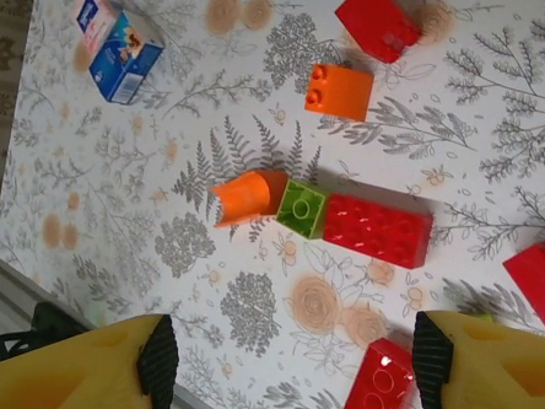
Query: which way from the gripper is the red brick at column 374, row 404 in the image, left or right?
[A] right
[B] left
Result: A
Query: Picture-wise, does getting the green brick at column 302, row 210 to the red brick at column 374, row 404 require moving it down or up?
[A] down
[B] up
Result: A
